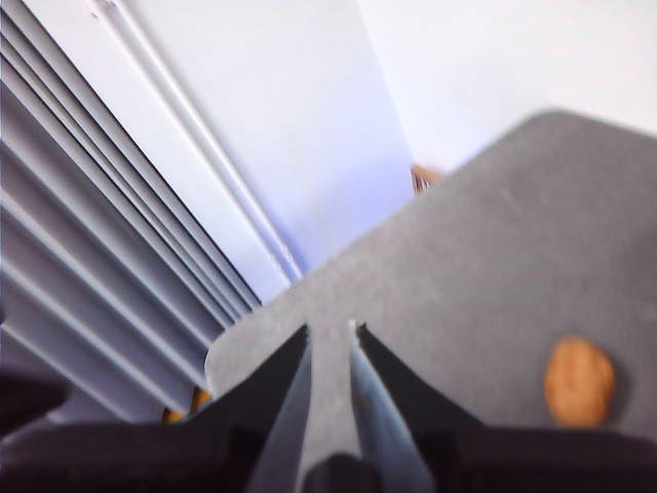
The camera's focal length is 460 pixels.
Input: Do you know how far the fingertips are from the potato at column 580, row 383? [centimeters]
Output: 41.7 cm
